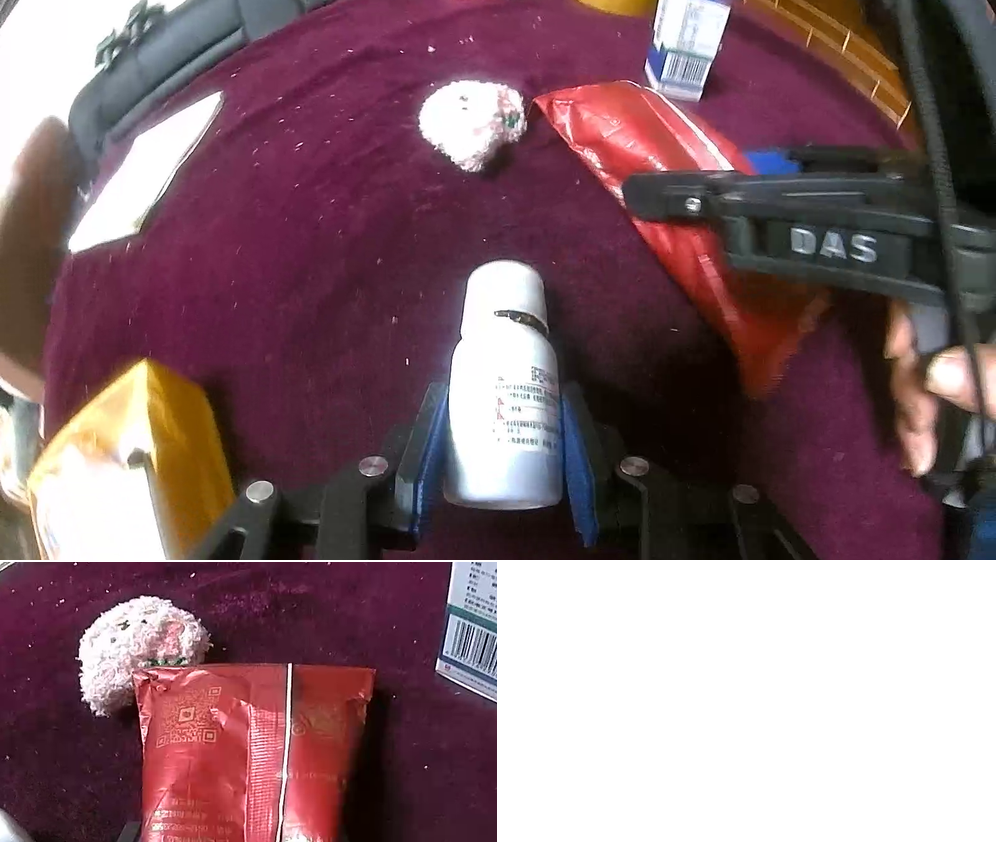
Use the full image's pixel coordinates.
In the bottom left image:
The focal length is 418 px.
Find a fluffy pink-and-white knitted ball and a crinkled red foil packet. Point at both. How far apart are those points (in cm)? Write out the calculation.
Fluffy pink-and-white knitted ball: at (139, 652), depth ≈ 16.6 cm
Crinkled red foil packet: at (251, 837), depth ≈ 9.5 cm
Difference across the image ≈ 7.1 cm
Depth difference = 16.6 - 9.5 = 7.1 cm
Straight-line distance = sqrt(difference across the image^2 + depth difference^2) = sqrt(7.1^2 + 7.1^2) = 10.0 cm
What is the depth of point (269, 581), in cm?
21.1
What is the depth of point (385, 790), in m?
0.132
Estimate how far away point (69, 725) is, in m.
0.193
